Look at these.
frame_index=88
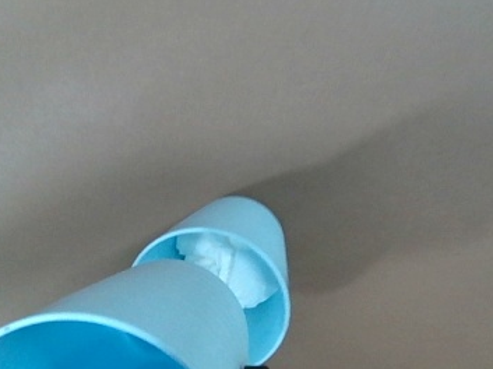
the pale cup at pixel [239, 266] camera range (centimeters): 27
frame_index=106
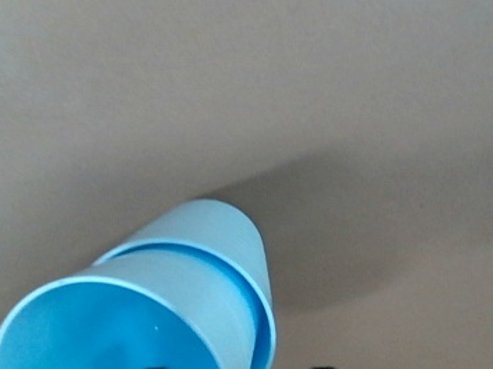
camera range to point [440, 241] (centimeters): 26
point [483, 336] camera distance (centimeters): 27
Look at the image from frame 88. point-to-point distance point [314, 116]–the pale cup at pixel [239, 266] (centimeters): 9
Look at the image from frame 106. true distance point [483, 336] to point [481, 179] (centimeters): 9
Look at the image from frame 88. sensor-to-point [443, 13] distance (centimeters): 27
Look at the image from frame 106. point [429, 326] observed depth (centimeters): 28
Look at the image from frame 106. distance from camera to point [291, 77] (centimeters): 25
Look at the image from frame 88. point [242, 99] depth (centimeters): 30
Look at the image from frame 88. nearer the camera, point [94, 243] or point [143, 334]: point [143, 334]
